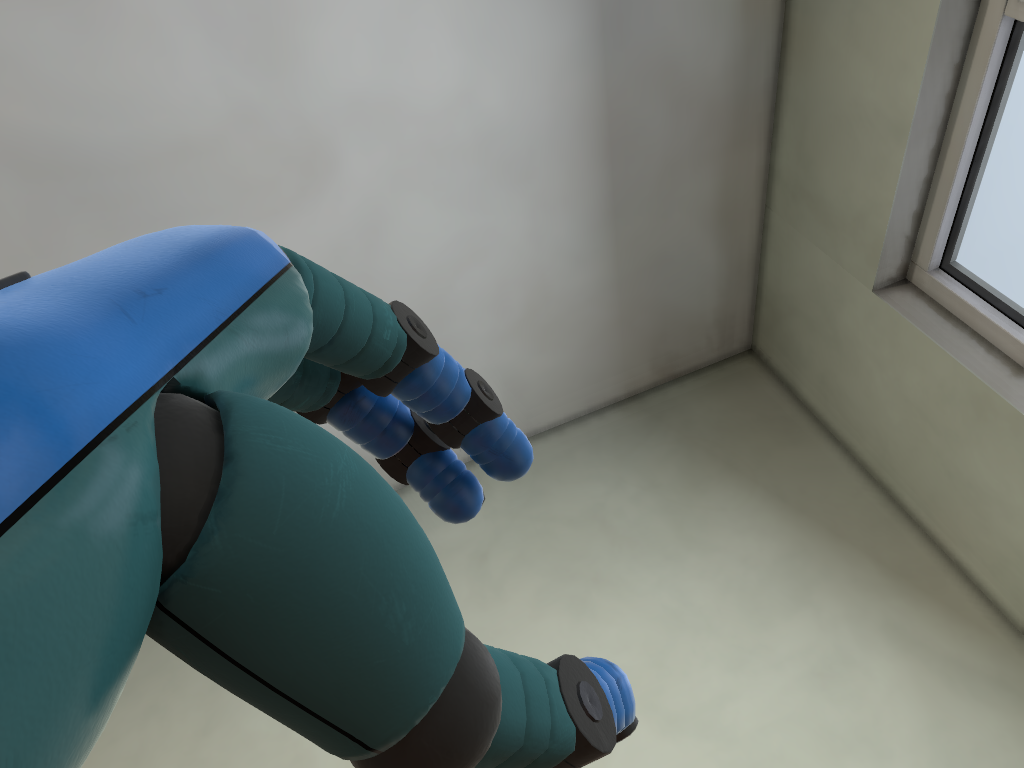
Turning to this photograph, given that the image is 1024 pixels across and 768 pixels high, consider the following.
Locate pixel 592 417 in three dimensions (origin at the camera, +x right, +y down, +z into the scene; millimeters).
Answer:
(229, 95, 2217)

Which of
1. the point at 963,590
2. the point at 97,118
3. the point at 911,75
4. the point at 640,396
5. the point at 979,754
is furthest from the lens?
the point at 640,396

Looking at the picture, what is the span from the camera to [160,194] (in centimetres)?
139.4

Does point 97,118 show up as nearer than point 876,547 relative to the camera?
Yes

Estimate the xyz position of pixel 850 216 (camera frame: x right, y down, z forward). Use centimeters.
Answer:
(72.1, -35.7, 166.2)

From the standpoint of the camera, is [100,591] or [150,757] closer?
[100,591]

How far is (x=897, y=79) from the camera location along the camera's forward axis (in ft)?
4.593

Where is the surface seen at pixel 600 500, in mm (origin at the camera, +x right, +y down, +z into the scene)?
(229, 301, 2018)

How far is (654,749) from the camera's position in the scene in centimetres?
158.0

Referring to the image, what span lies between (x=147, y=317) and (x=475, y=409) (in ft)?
0.333

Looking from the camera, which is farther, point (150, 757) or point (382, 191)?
point (150, 757)

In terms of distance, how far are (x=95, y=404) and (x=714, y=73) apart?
5.838 ft

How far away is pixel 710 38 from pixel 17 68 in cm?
125.3

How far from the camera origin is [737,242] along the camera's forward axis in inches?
79.00

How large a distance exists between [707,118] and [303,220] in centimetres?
90.3

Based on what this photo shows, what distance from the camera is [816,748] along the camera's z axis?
60.53 inches

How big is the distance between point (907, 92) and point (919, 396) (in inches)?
24.93

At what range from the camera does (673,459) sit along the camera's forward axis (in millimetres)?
2074

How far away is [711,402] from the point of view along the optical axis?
2191 mm

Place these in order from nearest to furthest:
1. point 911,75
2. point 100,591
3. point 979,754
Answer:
1. point 100,591
2. point 911,75
3. point 979,754

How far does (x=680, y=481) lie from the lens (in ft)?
6.633

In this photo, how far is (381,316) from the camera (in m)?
0.159

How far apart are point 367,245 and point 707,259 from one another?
89.3 centimetres
